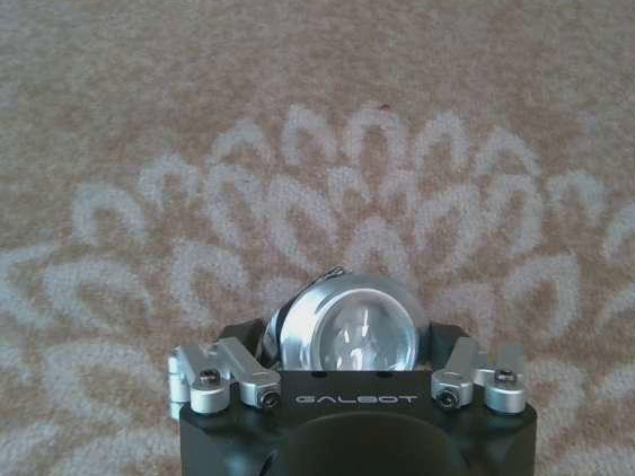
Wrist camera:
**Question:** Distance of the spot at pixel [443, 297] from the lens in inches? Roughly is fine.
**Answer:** Somewhere near 10 inches.

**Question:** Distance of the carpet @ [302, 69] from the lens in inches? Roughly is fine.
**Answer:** Somewhere near 12 inches.

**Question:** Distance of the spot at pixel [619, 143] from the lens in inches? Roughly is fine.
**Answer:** Somewhere near 11 inches.

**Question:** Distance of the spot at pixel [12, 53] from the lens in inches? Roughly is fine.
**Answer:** Somewhere near 13 inches.

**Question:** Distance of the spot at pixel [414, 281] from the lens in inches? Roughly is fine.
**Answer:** Somewhere near 10 inches.

